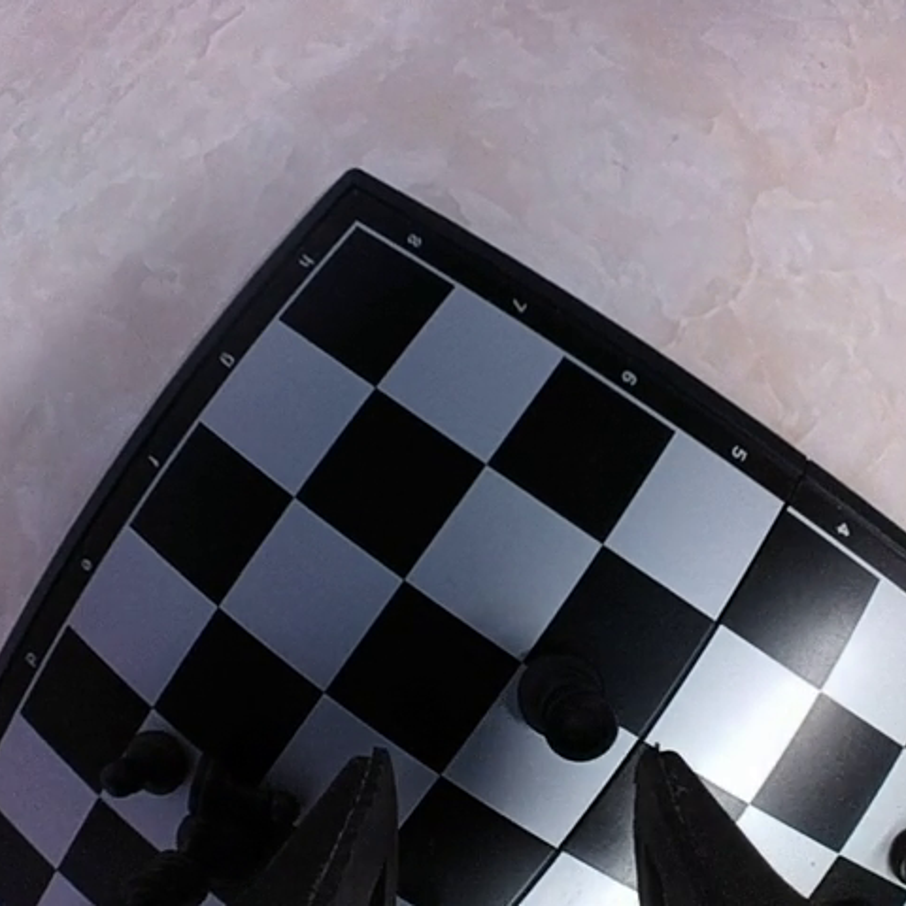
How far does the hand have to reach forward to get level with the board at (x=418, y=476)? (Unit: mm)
69 millimetres.
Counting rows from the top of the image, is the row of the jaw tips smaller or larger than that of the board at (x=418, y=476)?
The row number is larger for the jaw tips.
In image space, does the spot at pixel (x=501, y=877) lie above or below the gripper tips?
The spot at pixel (x=501, y=877) appears below the gripper tips in the frame.
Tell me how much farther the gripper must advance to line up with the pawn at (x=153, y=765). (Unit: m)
Still 0.020 metres.
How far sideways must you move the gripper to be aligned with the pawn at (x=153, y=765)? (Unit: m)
0.081 metres left or so.
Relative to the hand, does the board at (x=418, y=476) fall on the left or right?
Left, that's it.
